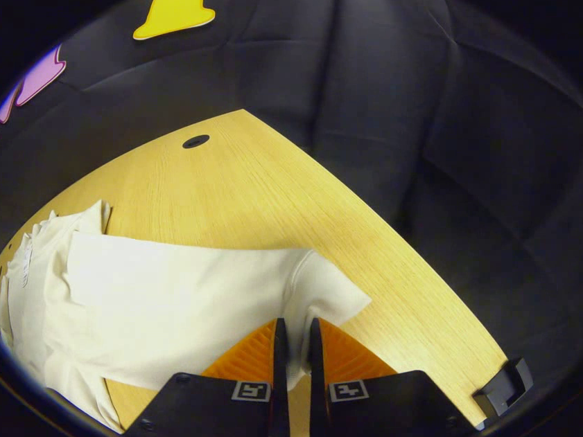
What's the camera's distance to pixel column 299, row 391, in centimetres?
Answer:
The camera is 9.9 centimetres from pixel column 299, row 391.
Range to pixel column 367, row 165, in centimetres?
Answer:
Maybe 52.1 centimetres.
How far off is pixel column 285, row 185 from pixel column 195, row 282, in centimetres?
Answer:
About 14.8 centimetres, straight-line.
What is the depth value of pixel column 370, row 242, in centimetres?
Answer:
The depth is 18.0 centimetres.
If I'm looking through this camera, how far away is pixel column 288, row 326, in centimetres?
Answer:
I'd say 12.7 centimetres.
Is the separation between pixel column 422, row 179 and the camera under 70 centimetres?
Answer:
Yes.
